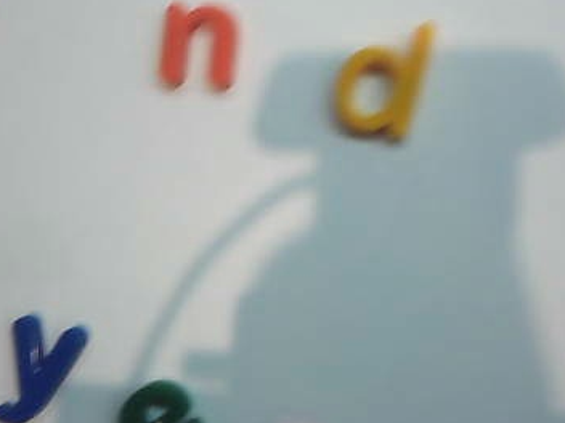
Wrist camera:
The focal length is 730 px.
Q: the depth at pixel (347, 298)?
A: ~211 millimeters
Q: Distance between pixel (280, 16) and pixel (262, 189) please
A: ~51 millimeters
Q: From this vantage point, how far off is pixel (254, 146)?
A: ~213 millimeters
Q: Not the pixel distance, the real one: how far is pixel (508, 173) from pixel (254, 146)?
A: ~71 millimeters
